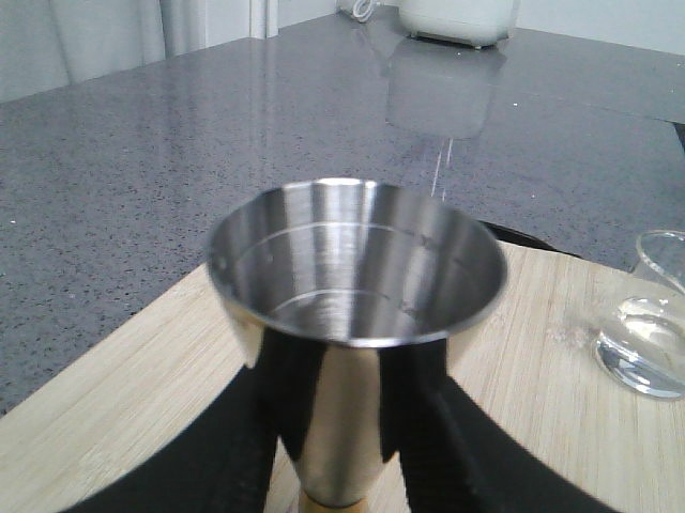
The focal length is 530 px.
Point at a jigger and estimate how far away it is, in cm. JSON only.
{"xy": [346, 278], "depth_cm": 10.7}
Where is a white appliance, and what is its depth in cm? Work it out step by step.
Location: (476, 24)
Opposite edges: (402, 24), (513, 24)
Size in the image = 513 − 402 = 111 px
Real size ≈ 19.3 cm
Distance = focal length × real size / size in the image = 530 × 19.3 / 111 = 92.2 cm
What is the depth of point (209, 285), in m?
0.27
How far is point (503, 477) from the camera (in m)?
0.07
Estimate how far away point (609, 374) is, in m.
0.24
